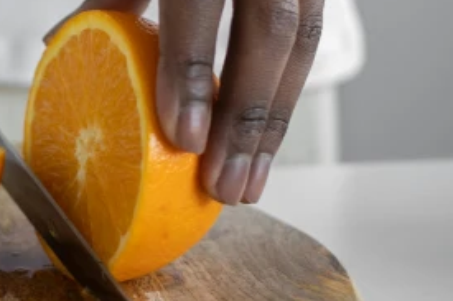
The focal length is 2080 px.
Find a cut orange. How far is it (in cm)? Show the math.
Location: (112, 147)
Opposite edges: (73, 18), (155, 268)
Size in pixels = √((155 − 73)² + (268 − 18)²) = 263 px
Actual size ≈ 8.0 cm
Depth = focal length × actual size ÷ size in pixels = 2080 × 8.0 ÷ 263 = 63.3 cm
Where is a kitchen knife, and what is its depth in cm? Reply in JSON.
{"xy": [17, 178], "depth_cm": 66.7}
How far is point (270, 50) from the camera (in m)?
0.61
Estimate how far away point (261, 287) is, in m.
0.63
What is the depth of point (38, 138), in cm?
68.3
